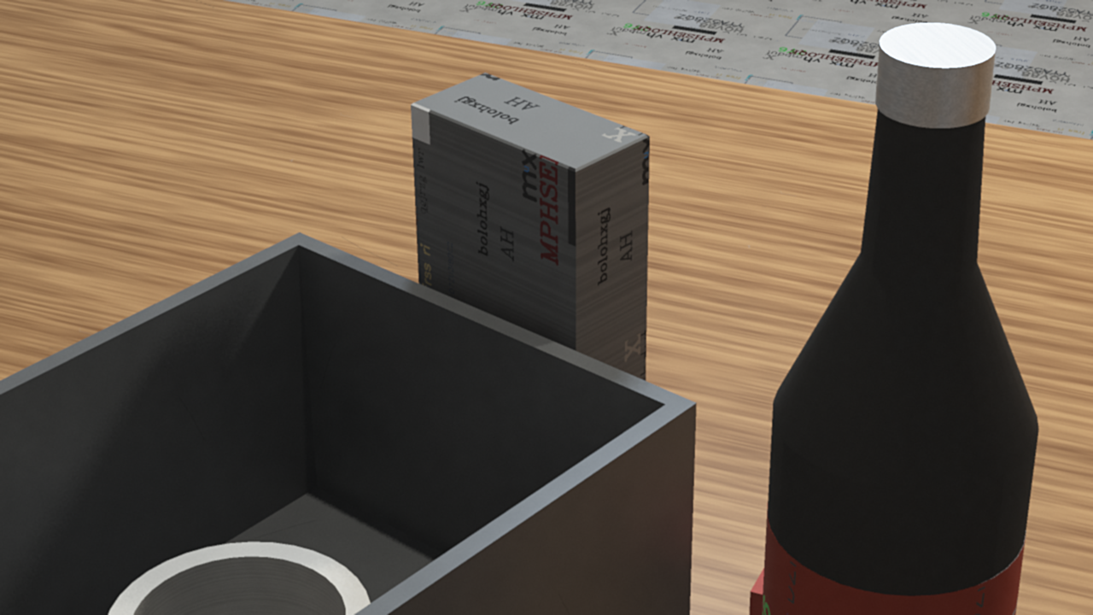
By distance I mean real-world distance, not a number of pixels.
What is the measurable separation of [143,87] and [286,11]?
5.51 inches

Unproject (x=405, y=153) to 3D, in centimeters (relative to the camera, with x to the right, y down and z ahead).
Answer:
(-7.9, -8.7, 119.5)

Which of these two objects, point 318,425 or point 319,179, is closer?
point 318,425

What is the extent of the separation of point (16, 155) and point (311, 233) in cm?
20.0

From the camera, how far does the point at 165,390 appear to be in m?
0.816

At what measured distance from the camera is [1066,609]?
2.735 ft

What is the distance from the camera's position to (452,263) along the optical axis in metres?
0.819

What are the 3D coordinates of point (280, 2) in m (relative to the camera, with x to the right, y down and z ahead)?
(-0.453, -0.520, 3.625)

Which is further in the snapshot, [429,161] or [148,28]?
[148,28]

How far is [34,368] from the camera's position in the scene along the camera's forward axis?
2.517ft

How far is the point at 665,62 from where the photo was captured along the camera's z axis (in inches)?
133.31

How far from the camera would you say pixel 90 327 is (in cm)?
103.0

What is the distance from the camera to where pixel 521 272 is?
0.792m

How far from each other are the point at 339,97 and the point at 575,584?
59.8cm

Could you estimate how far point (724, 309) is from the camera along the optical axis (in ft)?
3.411

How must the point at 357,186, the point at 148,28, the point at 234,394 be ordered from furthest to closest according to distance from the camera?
1. the point at 148,28
2. the point at 357,186
3. the point at 234,394

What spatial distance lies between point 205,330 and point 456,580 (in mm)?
203
